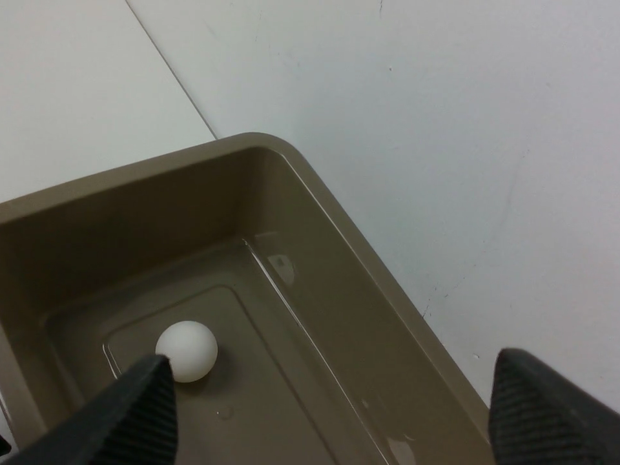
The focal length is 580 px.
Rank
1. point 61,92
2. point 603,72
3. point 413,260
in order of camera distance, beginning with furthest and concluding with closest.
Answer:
point 61,92 → point 413,260 → point 603,72

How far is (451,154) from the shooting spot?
1.040 ft

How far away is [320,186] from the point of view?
1.358 ft

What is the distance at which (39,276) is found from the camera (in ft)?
1.250

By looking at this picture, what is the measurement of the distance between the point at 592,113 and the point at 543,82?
0.086ft

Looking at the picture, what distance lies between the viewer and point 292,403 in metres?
0.416

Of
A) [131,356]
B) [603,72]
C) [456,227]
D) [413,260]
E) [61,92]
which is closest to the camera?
[603,72]

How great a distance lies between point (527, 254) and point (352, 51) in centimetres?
15.8

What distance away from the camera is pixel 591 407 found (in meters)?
0.091

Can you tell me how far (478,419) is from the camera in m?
0.344

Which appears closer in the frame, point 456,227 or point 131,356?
point 456,227

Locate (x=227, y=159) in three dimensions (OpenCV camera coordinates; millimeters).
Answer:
(-59, -52, 419)

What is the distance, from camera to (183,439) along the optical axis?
0.381m

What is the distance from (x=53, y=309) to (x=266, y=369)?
6.04 inches

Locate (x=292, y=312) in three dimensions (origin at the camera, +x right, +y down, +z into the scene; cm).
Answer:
(-1.4, 6.2, 45.6)

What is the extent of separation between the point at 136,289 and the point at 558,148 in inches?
11.99

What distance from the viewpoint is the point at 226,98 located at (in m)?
0.504

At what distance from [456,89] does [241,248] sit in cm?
23.7

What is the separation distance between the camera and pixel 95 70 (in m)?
0.548

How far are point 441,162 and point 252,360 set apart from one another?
0.661ft

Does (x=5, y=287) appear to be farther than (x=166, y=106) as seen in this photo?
No

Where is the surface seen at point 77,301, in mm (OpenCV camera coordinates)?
(-164, 49, 415)

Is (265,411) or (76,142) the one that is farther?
(76,142)
